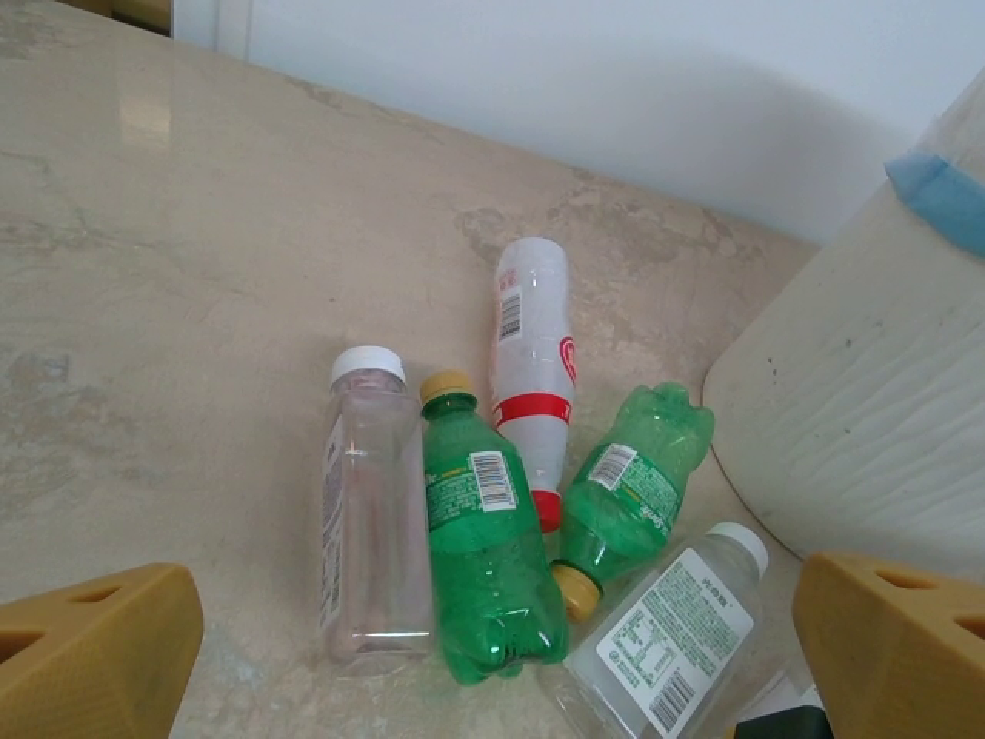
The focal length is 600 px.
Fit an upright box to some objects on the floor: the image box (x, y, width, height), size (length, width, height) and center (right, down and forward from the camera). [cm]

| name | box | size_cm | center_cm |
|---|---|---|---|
| white plastic bottle | [319, 346, 115, 330] | [15.6, 4.1, 6.4] | [-6.3, 6.4, 29.4] |

